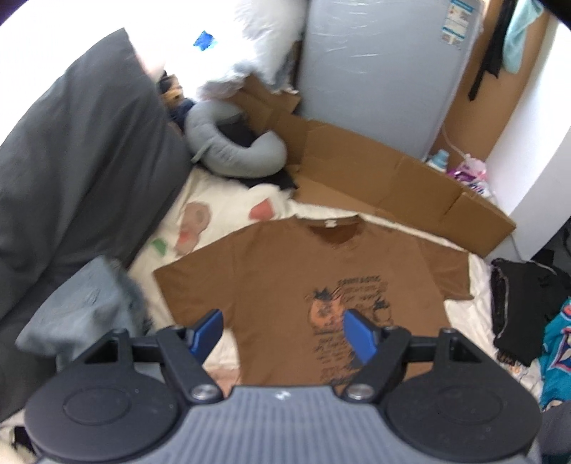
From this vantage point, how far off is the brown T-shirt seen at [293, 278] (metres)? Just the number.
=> 0.569
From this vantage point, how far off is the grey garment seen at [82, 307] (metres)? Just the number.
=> 0.300
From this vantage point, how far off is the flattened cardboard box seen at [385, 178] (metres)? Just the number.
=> 0.722
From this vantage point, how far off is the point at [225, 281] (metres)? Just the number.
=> 0.520
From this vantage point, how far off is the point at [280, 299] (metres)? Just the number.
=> 0.536
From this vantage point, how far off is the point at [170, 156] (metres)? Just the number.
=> 0.535
